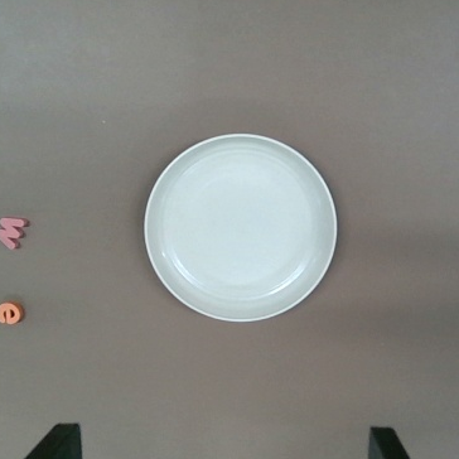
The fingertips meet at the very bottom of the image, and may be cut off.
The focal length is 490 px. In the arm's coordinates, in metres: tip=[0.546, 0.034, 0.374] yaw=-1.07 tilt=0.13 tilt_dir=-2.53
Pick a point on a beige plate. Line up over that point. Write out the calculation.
Beige plate: pixel (240, 226)
Where the gripper would land: (242, 231)
Offset right in the picture ≈ -0.002 m
Offset up in the picture ≈ 0.006 m
Picture right, in the arm's axes = (cos(yaw), sin(yaw)) = (cos(-1.07), sin(-1.07)) = (0.480, -0.877)
Picture up, in the arm's axes = (-sin(yaw), cos(yaw)) = (0.877, 0.480)
Move = offset right × picture right + offset up × picture up = -0.002 × (0.480, -0.877) + 0.006 × (0.877, 0.480) = (0.004, 0.005) m
Goal = tip + move = (0.546, 0.034) + (0.004, 0.005) = (0.550, 0.039) m
Length of the move = √(0.004² + 0.005²) = 0.006 m
Lined up to begin with (within 0.02 m)? 0.006 < 0.02, so yes
